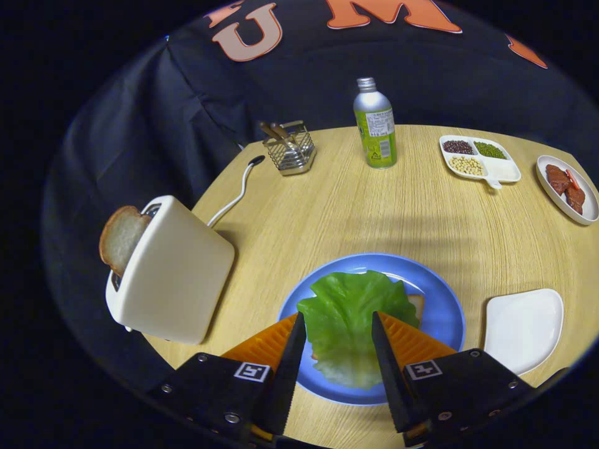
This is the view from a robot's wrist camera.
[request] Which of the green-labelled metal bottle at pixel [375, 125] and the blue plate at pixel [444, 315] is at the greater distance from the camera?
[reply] the green-labelled metal bottle
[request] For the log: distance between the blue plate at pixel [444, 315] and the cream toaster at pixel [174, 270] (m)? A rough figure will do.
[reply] 0.33 m
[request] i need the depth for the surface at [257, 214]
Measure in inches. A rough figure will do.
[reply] 16 in
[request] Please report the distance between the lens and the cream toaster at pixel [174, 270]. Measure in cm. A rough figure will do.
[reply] 23 cm
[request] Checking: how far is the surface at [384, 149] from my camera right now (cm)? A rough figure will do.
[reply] 32 cm
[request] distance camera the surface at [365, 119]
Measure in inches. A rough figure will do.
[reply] 11 in
